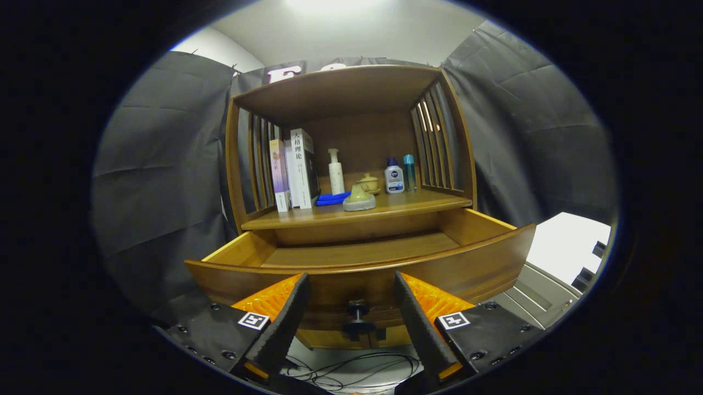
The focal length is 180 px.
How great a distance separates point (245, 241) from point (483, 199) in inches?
47.78

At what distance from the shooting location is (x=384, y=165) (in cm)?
67.2

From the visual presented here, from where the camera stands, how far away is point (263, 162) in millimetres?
514

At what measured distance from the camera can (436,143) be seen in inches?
18.52

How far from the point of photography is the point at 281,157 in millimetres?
482

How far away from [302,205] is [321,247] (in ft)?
0.479

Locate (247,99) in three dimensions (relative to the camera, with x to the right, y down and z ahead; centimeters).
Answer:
(-28.0, -30.7, 35.1)

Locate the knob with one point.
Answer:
(358, 317)

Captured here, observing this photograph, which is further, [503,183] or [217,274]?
[503,183]

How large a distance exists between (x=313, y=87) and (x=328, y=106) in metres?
0.148

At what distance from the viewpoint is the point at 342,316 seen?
0.151 meters

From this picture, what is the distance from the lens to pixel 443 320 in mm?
59

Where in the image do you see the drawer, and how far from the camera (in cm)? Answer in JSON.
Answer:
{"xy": [362, 258], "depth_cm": 38.0}

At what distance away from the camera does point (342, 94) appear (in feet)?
1.497

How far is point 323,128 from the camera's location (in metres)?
0.658

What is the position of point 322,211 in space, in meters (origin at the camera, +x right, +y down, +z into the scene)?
(-0.073, 0.038, 0.439)

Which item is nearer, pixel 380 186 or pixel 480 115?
pixel 380 186

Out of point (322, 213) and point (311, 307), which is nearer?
point (311, 307)

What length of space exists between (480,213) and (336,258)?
13.00 inches
